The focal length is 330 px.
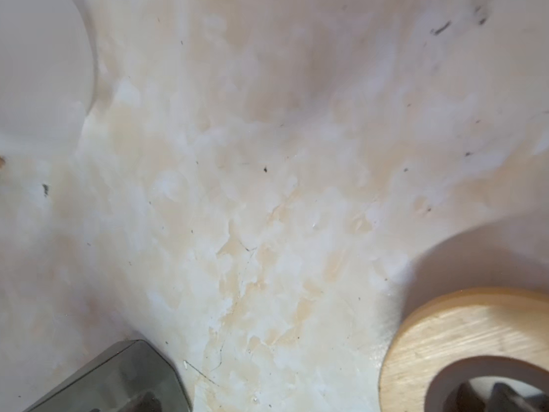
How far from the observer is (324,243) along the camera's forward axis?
0.166 metres

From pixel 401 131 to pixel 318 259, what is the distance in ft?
0.240

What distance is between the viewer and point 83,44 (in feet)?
0.742

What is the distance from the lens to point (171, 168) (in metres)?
0.216

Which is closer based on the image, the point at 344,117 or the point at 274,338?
the point at 344,117

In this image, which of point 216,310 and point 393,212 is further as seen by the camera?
point 216,310

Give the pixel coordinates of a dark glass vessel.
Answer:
(93, 379)

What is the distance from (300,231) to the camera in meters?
0.173

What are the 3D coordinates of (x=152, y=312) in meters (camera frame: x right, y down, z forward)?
(-0.090, 0.076, 0.270)

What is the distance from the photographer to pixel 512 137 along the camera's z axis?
109 millimetres

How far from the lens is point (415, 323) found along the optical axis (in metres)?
0.124

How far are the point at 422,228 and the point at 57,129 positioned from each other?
222mm

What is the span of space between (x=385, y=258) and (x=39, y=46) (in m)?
0.214

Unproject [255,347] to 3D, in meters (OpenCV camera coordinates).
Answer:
(-0.011, 0.085, 0.214)

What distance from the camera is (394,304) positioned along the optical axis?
0.152 m

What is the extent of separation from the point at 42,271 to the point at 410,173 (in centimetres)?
36.3

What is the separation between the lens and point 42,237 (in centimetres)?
33.6

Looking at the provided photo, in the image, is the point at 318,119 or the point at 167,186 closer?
the point at 318,119
